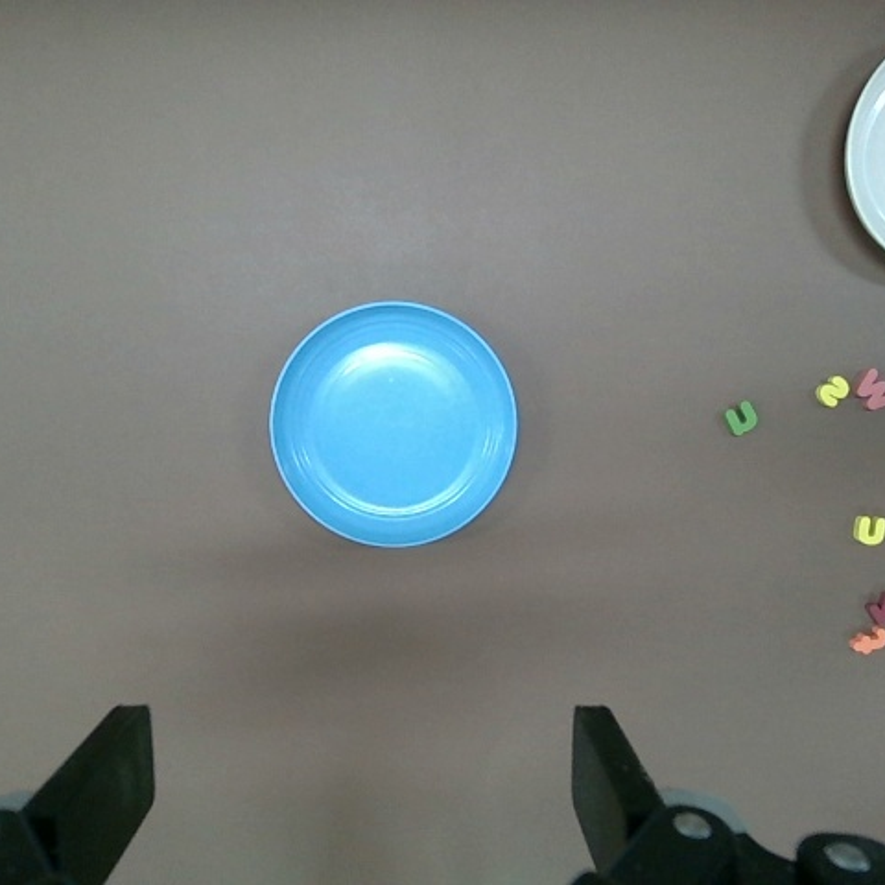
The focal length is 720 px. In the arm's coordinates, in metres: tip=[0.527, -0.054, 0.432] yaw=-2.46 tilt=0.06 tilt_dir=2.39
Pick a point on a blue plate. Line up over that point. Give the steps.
Blue plate: at (393, 419)
Where the gripper would land: (392, 448)
Offset right in the image ≈ 0.002 m
Offset up in the image ≈ 0.024 m
Image right, in the arm's axes = (cos(yaw), sin(yaw)) = (cos(-2.46), sin(-2.46)) = (-0.777, -0.630)
Image up, in the arm's axes = (-sin(yaw), cos(yaw)) = (0.630, -0.777)
Move = offset right × image right + offset up × image up = 0.002 × (-0.777, -0.630) + 0.024 × (0.630, -0.777) = (0.014, -0.020) m
Target = tip + move = (0.527, -0.054) + (0.014, -0.020) = (0.541, -0.074) m
Distance to move = √(0.014² + (-0.020)²) = 0.024 m
Lined up to begin with (within 0.02 m)? 0.024 ≥ 0.02, so no
